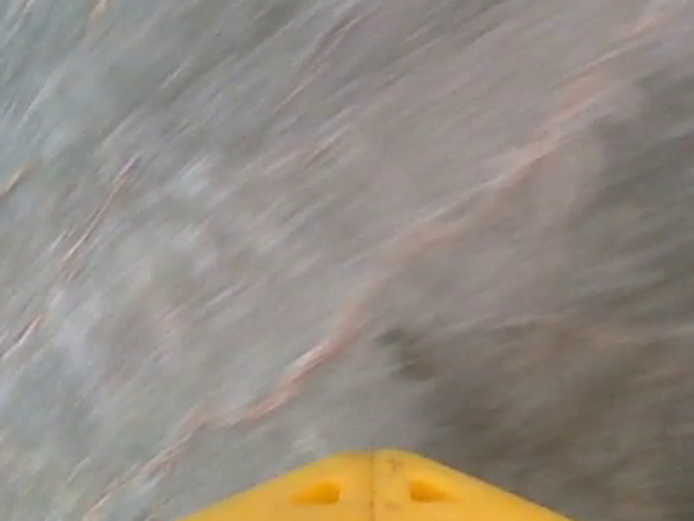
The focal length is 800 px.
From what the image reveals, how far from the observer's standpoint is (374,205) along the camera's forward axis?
0.351 feet

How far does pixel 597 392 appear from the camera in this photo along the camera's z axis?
9.8 cm

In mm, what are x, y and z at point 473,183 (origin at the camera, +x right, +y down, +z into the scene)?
(16, -10, 101)

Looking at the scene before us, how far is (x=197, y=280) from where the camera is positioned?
120 mm

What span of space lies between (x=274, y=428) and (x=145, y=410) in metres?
0.02

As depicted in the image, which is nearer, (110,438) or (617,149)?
(617,149)

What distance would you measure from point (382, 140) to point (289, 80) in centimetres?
1.6

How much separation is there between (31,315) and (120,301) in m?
0.02

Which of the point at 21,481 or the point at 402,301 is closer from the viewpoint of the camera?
the point at 402,301

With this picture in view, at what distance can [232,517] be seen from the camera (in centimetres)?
7.7

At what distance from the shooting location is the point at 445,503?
0.08 m

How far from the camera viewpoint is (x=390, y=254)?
0.350 feet

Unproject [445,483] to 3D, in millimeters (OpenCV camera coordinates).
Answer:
(10, 23, 84)

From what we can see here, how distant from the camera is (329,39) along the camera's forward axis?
10.7 centimetres

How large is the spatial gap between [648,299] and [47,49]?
0.321 ft

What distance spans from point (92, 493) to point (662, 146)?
10.2cm

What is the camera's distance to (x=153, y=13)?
11.7cm

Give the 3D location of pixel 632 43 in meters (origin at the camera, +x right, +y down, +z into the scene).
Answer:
(0.034, -0.026, 0.091)

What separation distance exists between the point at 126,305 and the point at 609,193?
0.244ft

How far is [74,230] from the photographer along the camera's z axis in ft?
0.42

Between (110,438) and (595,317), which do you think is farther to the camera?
(110,438)
